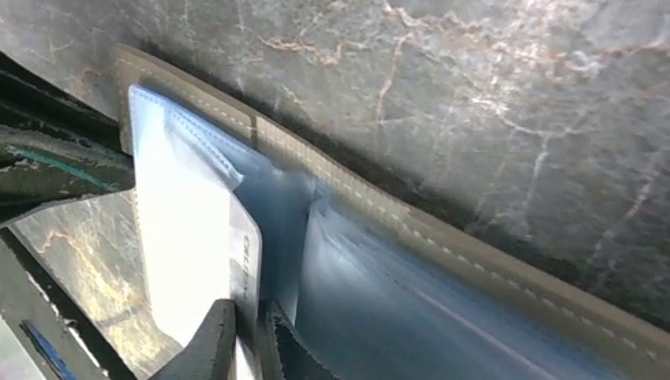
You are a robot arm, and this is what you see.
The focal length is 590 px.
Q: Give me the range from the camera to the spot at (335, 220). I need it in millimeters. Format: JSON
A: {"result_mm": 127}
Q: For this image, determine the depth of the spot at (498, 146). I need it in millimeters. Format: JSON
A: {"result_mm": 102}
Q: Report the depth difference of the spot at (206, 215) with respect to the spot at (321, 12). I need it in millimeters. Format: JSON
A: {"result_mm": 30}
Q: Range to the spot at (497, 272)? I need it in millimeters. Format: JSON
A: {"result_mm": 109}
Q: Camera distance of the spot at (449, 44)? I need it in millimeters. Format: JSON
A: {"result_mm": 101}
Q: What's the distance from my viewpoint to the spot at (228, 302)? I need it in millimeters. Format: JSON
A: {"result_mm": 134}
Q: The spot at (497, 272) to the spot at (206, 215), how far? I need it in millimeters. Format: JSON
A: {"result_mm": 72}
